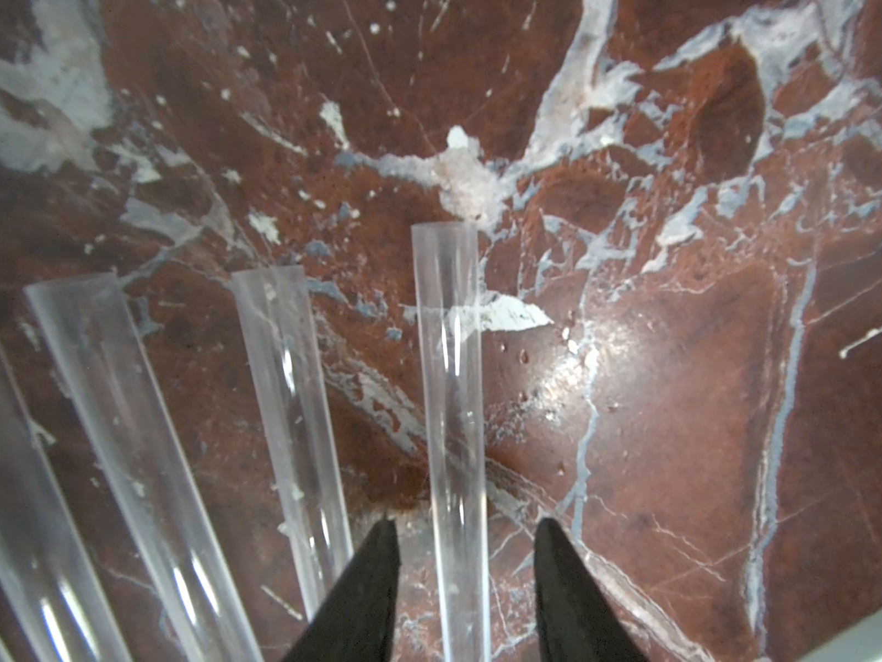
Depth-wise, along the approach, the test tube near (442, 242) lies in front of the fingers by 3.1 cm.
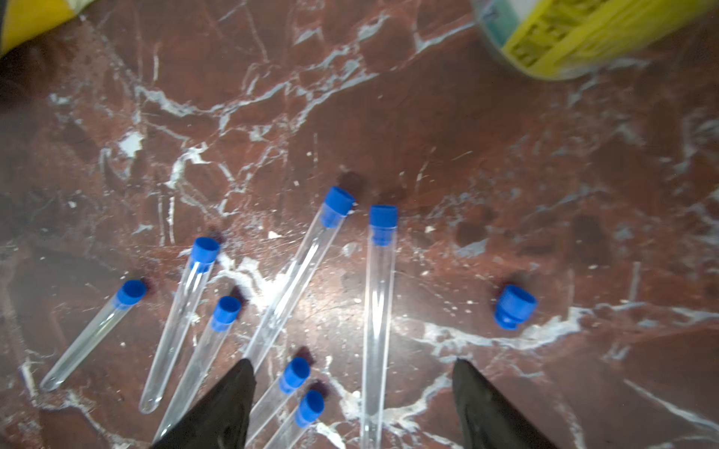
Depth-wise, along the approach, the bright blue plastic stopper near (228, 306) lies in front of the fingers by 6.9 cm.
